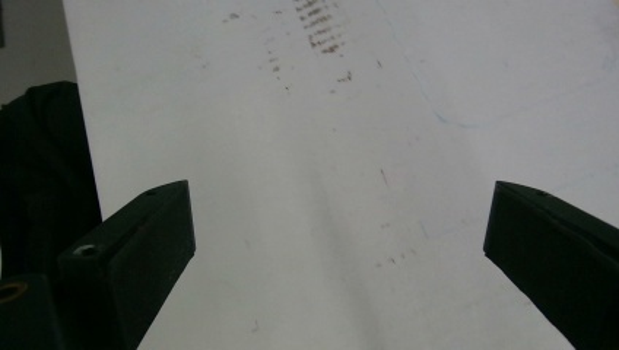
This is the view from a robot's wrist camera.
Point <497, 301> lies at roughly 23.9 centimetres from the camera.
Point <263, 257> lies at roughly 25.5 centimetres from the camera.
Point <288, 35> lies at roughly 30.3 centimetres from the camera.
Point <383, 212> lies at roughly 25.9 centimetres from the camera.
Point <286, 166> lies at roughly 27.2 centimetres from the camera.
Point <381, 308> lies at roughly 24.2 centimetres from the camera.
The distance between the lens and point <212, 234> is 26.1 centimetres.
